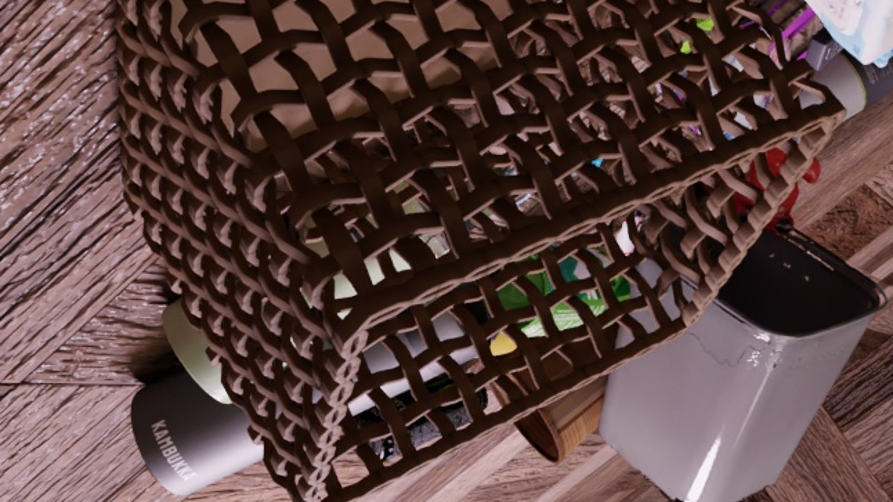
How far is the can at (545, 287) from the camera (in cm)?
109.8
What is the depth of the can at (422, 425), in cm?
123.6
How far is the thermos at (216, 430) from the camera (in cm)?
88.2
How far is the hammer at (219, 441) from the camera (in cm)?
97.1
